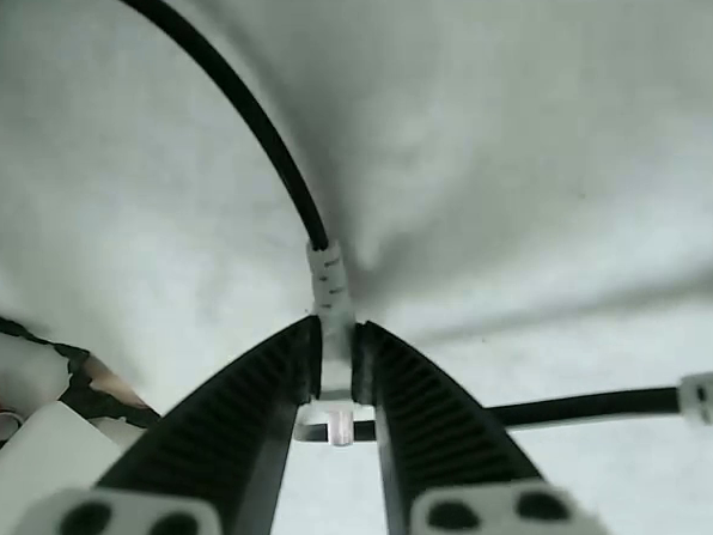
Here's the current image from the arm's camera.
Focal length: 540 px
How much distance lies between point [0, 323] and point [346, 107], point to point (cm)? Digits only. 18.9
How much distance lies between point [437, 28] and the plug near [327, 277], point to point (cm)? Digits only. 5.7
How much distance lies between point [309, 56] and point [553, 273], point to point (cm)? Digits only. 6.0
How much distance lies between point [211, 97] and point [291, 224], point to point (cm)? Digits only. 3.1
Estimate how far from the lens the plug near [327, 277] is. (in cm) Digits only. 12.0
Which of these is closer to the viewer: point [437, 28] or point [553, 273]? point [437, 28]
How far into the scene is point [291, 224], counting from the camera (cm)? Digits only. 12.1
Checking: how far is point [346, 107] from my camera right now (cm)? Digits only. 9.7
